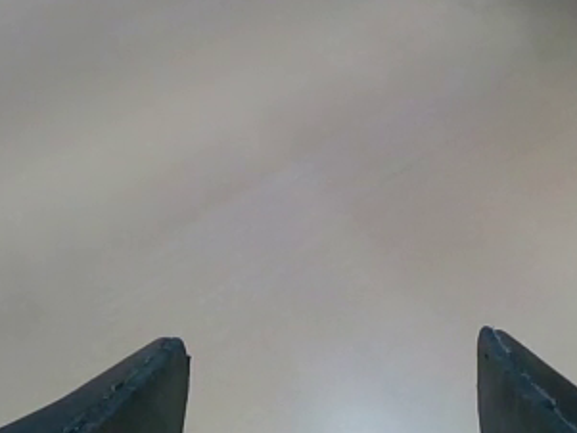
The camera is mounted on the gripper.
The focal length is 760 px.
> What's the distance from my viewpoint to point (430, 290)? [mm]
363 millimeters
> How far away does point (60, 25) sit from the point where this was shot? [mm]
565 millimeters
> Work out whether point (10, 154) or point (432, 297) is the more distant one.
point (10, 154)
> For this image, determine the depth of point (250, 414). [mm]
343 millimeters
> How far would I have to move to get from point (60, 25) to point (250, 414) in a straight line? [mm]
348 millimeters
